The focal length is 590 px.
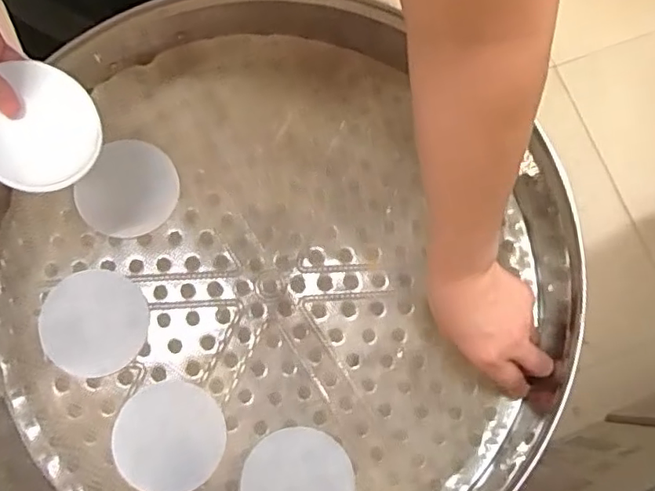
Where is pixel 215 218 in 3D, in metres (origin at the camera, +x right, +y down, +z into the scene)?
(-0.108, -0.026, 0.564)

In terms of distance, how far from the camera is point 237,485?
1.638 ft

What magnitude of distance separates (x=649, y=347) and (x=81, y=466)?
1098 millimetres

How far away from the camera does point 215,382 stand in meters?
0.52

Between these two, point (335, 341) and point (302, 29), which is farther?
point (302, 29)

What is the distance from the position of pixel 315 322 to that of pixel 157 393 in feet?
0.51

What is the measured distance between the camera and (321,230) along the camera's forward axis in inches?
22.29

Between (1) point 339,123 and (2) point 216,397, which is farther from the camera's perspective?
(1) point 339,123

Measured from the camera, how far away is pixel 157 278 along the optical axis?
0.55m

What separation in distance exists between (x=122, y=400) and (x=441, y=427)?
28.4 centimetres

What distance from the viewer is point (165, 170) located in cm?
57.1

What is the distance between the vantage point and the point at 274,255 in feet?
1.83

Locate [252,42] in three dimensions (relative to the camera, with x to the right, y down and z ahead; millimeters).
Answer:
(-76, -205, 598)

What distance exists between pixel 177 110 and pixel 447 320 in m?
0.34

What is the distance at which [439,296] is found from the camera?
0.47 m

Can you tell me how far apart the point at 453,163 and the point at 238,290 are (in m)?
0.26

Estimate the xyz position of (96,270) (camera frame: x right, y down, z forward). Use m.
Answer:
(-0.216, 0.024, 0.550)

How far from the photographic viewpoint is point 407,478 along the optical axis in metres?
0.51

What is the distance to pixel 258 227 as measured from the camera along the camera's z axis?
562 mm

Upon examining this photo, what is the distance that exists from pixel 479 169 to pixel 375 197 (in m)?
0.22

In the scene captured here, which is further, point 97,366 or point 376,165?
point 376,165
